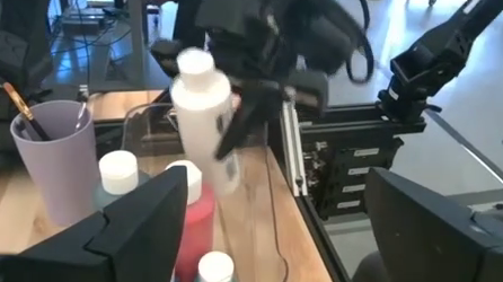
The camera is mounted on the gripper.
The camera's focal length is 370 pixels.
Query: The arm nudges the white cap near (117, 164) directly toward the white bottle near (202, 86). In which image direction does the white cap near (117, 164) move, right or left?
Result: right
Query: Turn this picture upside down. Is the white cap near (117, 164) then on the right or left of the white bottle near (202, 86)?
Result: right
